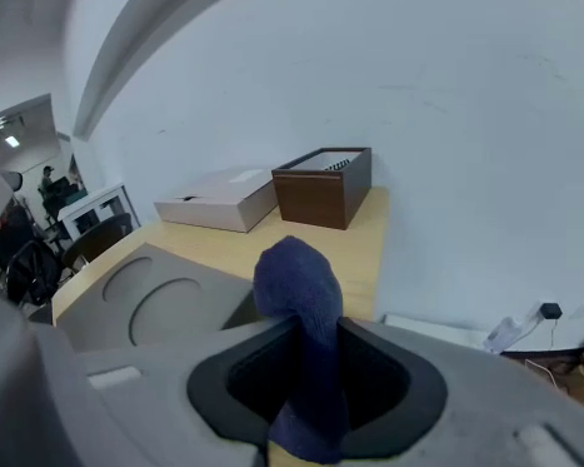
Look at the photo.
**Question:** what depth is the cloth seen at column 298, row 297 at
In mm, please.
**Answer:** 104 millimeters.

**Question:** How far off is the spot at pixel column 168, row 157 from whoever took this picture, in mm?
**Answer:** 785 millimeters.

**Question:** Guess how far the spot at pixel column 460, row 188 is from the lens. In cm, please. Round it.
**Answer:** 31 centimeters.

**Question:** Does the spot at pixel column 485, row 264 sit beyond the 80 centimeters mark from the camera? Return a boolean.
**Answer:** False

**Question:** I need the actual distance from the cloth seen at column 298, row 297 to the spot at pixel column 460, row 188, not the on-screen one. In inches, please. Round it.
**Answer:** 17 inches.

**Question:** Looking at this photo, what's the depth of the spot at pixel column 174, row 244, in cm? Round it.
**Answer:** 37 centimeters.

